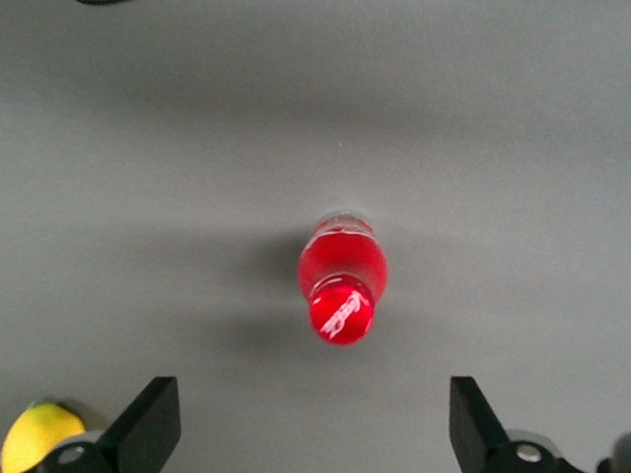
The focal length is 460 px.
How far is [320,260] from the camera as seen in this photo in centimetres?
23.3

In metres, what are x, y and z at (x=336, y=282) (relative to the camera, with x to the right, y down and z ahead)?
(0.009, 0.019, 0.194)

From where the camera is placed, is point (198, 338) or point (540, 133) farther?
point (198, 338)

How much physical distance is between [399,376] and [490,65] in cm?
25.8

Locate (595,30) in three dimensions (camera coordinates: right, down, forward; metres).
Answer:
(0.212, -0.156, 0.333)

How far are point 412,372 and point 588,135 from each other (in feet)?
0.768

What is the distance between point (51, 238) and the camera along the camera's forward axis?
379 millimetres

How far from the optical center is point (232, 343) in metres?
0.383

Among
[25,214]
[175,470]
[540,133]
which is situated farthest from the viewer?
[175,470]

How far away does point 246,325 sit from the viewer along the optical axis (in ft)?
1.248

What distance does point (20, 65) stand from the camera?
36.1cm

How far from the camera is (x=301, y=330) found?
37.9 centimetres

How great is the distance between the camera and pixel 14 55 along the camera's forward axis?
0.360 m

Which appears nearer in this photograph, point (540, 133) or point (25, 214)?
point (540, 133)

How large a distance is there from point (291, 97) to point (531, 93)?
0.605ft

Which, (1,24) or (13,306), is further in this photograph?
(13,306)

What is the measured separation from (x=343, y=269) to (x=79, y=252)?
0.262 m

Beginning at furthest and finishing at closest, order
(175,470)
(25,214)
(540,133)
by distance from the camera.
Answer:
1. (175,470)
2. (25,214)
3. (540,133)

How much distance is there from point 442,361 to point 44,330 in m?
0.330

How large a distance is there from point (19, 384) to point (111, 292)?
0.116m

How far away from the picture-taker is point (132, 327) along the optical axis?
1.267 feet

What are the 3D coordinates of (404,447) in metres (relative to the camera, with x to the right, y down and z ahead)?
(0.076, 0.179, 0.389)

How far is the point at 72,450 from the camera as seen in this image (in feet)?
0.332
